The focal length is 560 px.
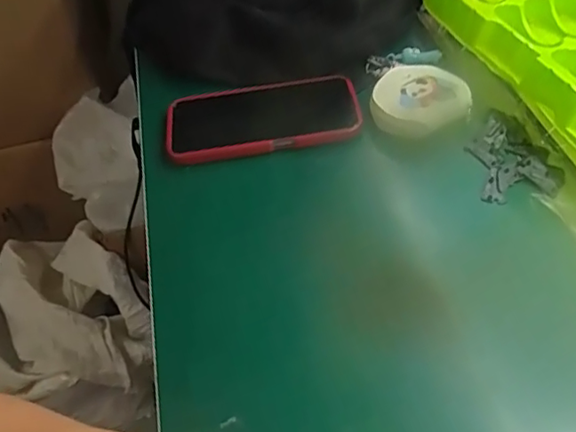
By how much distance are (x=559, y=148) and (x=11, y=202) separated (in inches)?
40.31

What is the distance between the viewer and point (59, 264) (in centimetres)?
94.7

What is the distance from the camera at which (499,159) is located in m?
0.444

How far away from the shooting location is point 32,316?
915mm

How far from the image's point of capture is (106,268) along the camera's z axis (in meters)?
0.889

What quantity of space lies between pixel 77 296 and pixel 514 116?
0.734m

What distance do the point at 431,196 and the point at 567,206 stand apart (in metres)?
0.097

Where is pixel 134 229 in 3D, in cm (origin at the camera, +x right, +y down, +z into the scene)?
(-24.3, 2.2, 89.2)

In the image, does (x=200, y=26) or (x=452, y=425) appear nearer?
(x=452, y=425)

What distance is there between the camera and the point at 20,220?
1.159 meters

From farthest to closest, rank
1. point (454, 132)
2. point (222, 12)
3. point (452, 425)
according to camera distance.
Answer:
point (222, 12) → point (454, 132) → point (452, 425)

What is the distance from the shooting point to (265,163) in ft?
1.557

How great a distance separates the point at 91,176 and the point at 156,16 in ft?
1.307

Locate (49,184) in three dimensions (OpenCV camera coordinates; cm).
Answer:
(-46.7, -6.2, 110.2)

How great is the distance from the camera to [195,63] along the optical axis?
55.0 cm

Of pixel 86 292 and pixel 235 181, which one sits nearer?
pixel 235 181

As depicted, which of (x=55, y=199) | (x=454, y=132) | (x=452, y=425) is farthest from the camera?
(x=55, y=199)

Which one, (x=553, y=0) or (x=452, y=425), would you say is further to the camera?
(x=553, y=0)

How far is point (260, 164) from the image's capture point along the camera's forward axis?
18.70 inches

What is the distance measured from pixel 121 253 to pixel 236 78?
1.546 feet

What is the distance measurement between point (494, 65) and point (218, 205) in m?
0.254

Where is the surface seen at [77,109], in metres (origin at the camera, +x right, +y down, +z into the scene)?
(-0.345, -0.174, 0.925)

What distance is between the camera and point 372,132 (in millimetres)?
470
